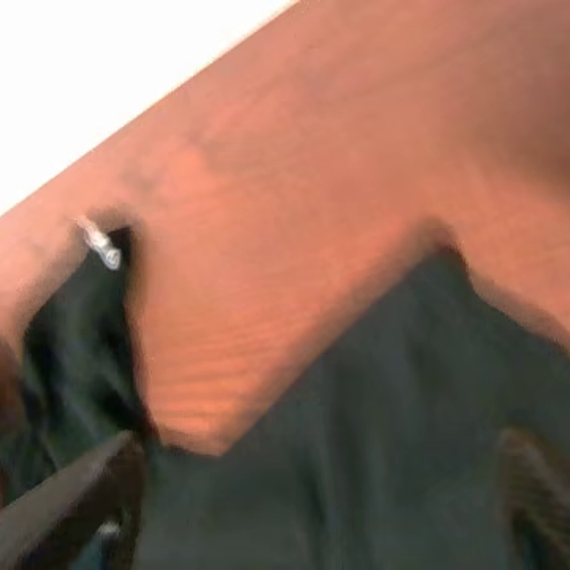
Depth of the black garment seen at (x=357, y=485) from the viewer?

The depth is 28 centimetres.

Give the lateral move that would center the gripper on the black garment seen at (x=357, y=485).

2 centimetres right, approximately.

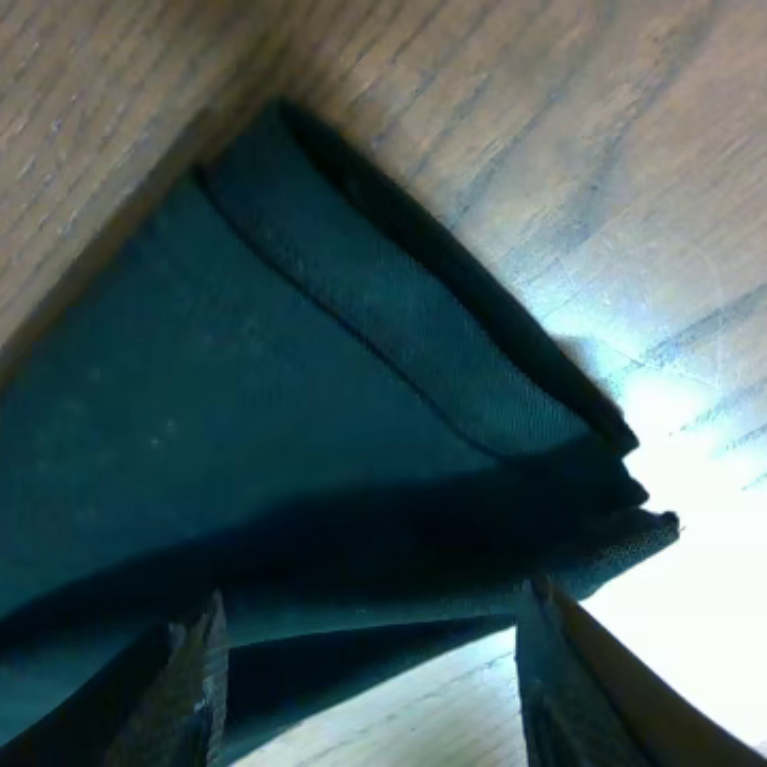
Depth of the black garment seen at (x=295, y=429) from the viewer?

The depth is 17 centimetres.

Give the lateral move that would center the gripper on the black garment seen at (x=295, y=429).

2 centimetres left, approximately.

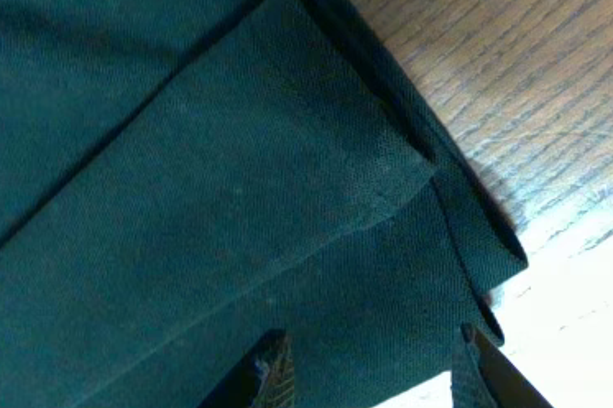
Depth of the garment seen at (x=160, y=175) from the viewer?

The depth is 17 centimetres.

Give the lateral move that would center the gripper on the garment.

7 centimetres left, approximately.

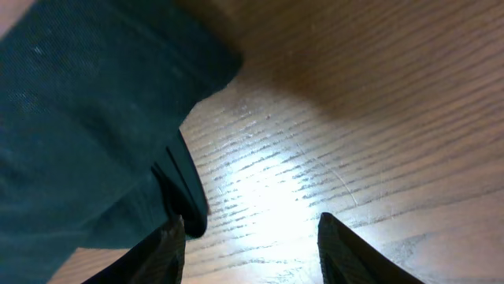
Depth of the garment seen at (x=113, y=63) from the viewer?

The depth is 14 centimetres.

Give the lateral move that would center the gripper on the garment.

7 centimetres left, approximately.

